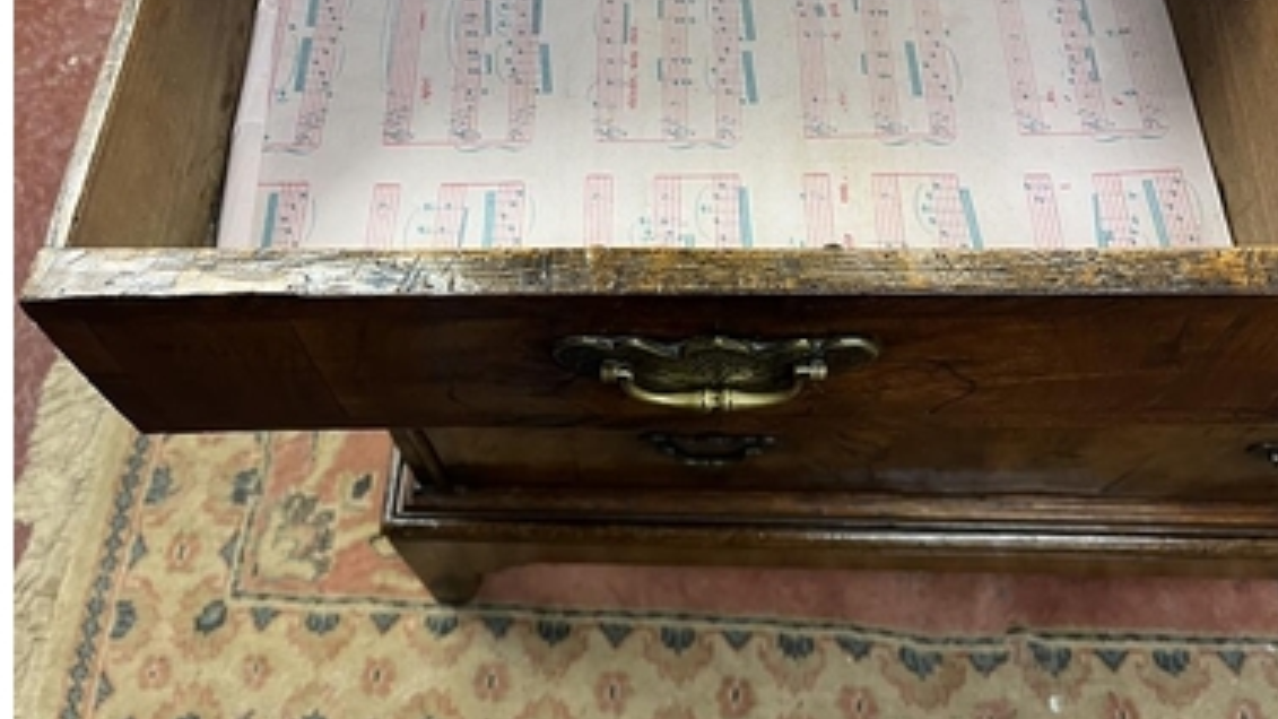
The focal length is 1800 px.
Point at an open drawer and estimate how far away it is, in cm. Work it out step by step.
Location: (686, 313)
Edges: (45, 252), (1276, 313)
Apparent span = √((1276 − 45)² + (313 − 252)²) = 1233 px
True span ≈ 41.0 cm
Distance from the camera = focal length × true span / apparent span = 1800 × 41.0 / 1233 = 59.9 cm
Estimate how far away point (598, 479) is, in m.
0.809
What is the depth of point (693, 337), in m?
0.577
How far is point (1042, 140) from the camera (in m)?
0.693
